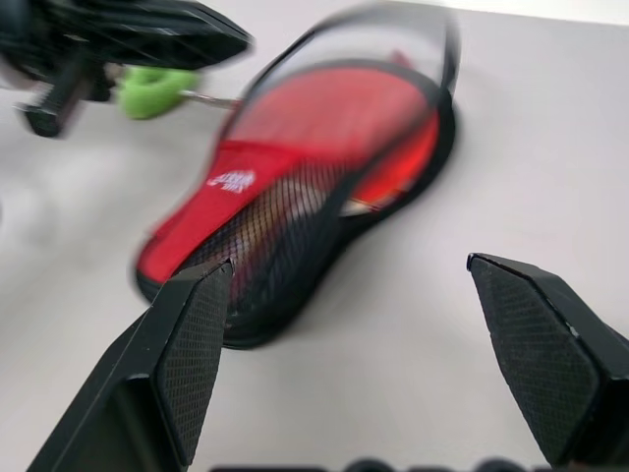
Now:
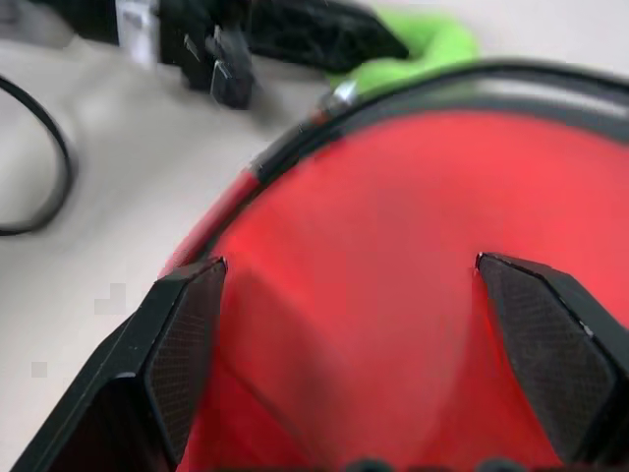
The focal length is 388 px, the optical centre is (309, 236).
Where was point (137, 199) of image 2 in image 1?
out of view
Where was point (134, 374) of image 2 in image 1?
on the gripper
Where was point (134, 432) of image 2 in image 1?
on the gripper
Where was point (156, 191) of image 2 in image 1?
out of view
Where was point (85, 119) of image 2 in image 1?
out of view
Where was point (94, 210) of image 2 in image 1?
out of view
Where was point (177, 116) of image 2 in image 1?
out of view
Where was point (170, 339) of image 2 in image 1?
on the gripper
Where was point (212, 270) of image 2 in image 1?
on the gripper
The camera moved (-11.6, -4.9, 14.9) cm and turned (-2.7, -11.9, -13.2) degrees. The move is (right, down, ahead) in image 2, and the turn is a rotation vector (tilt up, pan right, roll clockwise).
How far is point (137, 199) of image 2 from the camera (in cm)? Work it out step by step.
Same point in image 1: out of view, so can't triangulate
Depth ≈ 17.7 cm
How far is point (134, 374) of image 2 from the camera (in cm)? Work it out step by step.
Same point in image 1: it moves with the camera, so can't triangulate
Depth ≈ 5.7 cm
